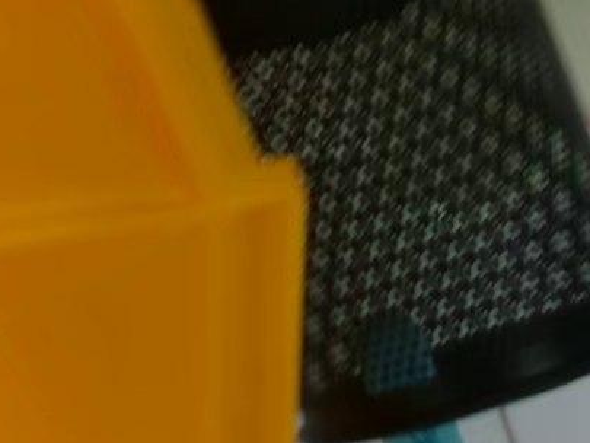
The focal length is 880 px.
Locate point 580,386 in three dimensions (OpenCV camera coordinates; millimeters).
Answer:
(180, 104, 545)

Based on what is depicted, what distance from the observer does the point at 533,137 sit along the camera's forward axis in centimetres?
16.8

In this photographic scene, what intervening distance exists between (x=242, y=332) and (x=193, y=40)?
0.041 metres

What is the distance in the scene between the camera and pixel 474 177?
0.166 metres

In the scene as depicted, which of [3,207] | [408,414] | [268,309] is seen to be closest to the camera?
[3,207]

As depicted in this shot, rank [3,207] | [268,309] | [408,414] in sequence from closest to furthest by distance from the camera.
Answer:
[3,207] → [268,309] → [408,414]

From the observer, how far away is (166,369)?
0.130 m

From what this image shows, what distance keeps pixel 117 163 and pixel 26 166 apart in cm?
1.1

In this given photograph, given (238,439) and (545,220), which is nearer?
(238,439)

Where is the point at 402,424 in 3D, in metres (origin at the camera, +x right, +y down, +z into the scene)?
(0.020, 0.037, 0.158)

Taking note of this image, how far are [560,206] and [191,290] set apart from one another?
0.077 meters

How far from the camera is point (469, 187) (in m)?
0.166

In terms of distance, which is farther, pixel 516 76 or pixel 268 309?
pixel 516 76

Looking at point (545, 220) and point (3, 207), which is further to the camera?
point (545, 220)

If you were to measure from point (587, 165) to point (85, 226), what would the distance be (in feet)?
0.344

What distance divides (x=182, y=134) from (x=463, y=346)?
7.4 cm

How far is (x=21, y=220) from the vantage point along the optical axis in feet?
0.326

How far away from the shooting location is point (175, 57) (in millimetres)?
114

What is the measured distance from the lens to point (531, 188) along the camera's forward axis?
0.165 meters

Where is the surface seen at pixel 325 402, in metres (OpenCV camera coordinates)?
(0.006, 0.035, 0.170)

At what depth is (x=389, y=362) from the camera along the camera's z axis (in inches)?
6.39

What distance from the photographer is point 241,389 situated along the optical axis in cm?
12.8
